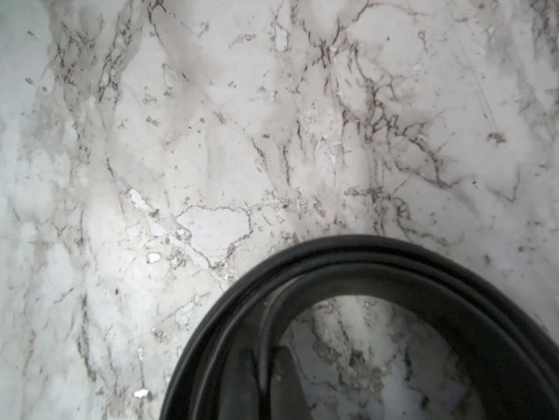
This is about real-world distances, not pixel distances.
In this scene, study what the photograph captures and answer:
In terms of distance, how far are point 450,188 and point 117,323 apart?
14.9cm

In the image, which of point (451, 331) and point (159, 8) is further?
point (159, 8)

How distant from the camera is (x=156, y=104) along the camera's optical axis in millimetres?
141

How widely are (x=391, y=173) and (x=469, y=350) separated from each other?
0.226 ft

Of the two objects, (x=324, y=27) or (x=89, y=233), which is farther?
(x=324, y=27)

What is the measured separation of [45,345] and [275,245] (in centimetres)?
9.8

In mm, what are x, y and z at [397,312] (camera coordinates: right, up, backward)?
(46, -37, -129)

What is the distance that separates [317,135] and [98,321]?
4.65 inches

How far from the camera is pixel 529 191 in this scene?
0.14m

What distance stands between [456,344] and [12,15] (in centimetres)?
25.3

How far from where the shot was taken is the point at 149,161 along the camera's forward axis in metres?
0.14

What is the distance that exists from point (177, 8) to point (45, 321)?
0.493 feet

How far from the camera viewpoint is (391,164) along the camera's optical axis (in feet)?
0.47

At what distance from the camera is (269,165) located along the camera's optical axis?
13.8cm

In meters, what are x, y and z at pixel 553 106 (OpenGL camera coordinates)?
(0.127, 0.046, -0.153)

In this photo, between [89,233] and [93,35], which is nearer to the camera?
[89,233]

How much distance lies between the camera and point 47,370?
0.12 meters

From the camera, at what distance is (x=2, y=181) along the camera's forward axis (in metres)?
0.13

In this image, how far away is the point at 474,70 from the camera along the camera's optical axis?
15.5 centimetres

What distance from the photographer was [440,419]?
0.400 ft

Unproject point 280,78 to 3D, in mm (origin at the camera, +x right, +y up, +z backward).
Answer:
(0, 60, -148)
